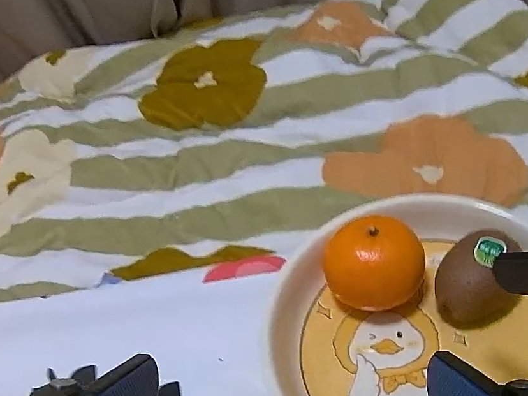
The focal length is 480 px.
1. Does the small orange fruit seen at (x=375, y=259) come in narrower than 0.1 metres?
yes
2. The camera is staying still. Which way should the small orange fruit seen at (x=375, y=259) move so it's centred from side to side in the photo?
left
